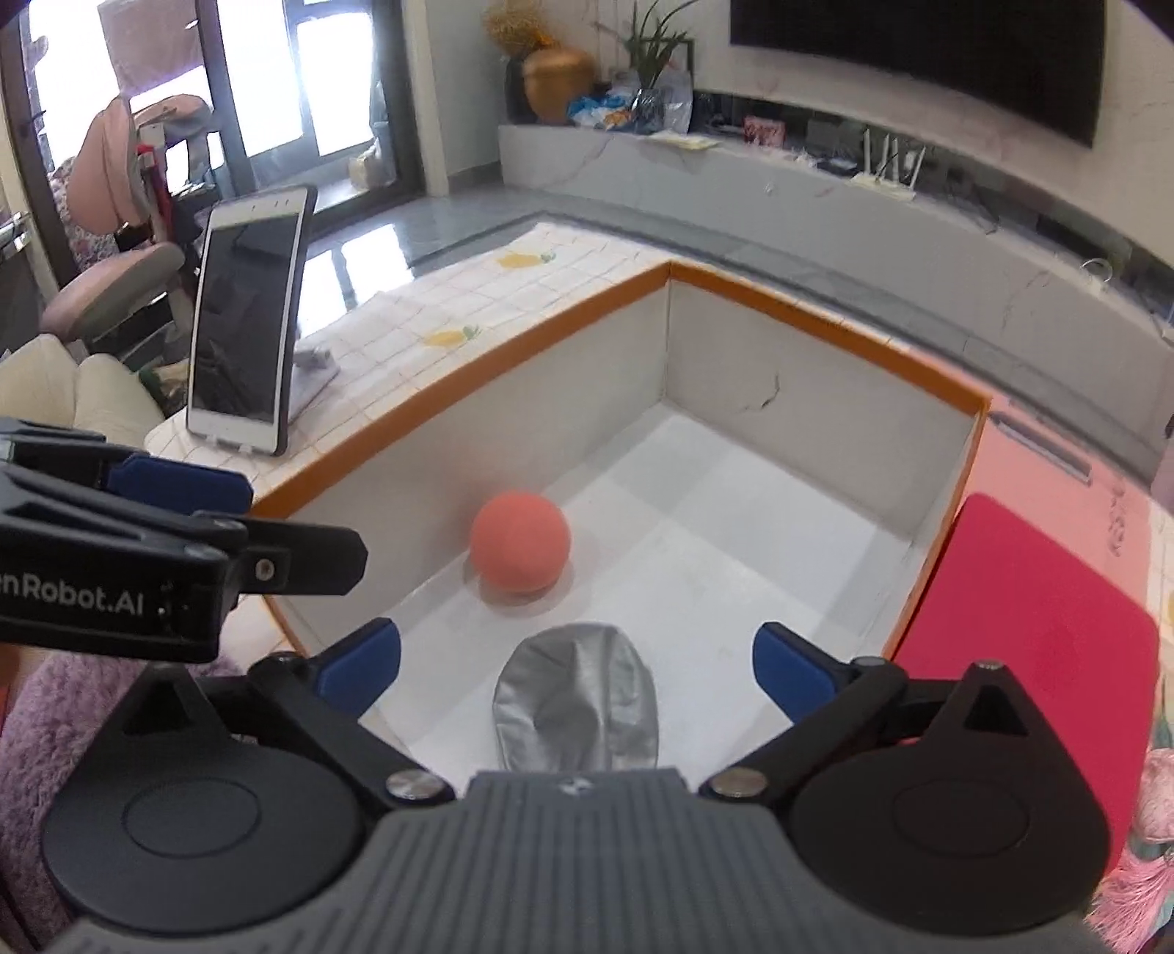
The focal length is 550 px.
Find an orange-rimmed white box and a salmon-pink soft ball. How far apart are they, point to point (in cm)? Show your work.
Orange-rimmed white box: pixel (830, 331), depth ≈ 26.4 cm
Salmon-pink soft ball: pixel (522, 541), depth ≈ 26.6 cm
Offset in the image plane ≈ 19.6 cm
Depth offset = 26.6 − 26.4 = 0.2 cm
Straight-line distance = √(offset in the image plane² + depth offset²) = √(19.6² + 0.2²) = 19.6 cm
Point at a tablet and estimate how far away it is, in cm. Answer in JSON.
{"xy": [246, 323], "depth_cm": 35.0}
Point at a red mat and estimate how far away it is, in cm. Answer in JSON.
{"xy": [1028, 632], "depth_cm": 13.2}
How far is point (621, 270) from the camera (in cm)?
54.9
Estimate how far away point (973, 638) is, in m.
0.135
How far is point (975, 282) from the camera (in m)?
1.130
